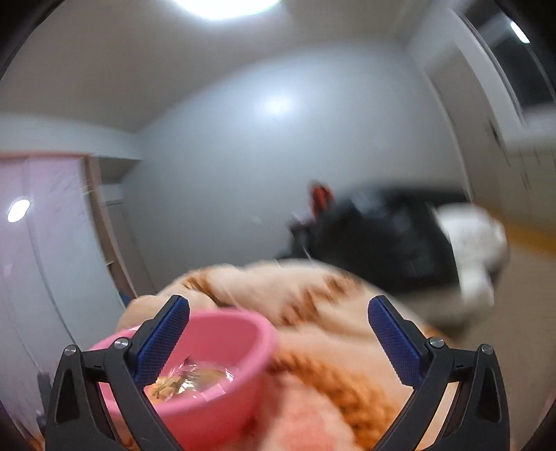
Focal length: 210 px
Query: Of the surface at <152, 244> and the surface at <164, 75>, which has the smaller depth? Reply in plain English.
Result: That would be the surface at <164, 75>.
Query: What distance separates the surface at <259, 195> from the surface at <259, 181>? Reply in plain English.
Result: The distance is about 0.7 feet.
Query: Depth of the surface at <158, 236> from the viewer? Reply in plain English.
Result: The depth is 12.1 feet.
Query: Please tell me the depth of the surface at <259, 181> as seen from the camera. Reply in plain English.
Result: About 10.4 feet.
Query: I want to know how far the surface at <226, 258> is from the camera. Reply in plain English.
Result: About 11.6 feet.
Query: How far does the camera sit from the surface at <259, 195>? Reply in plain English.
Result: Looks like 10.6 feet.
